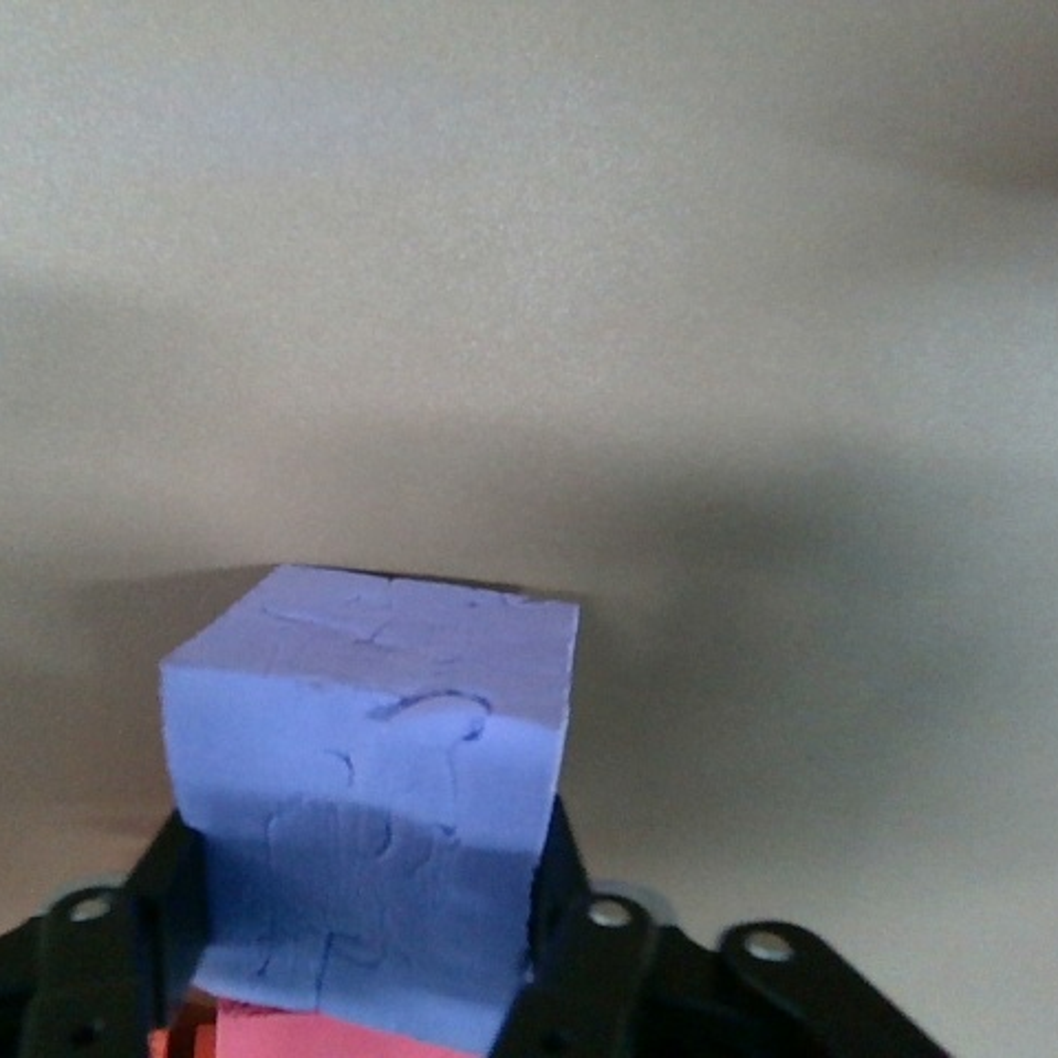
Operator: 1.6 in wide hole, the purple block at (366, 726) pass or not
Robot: no
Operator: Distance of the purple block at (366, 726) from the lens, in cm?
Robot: 12.1 cm
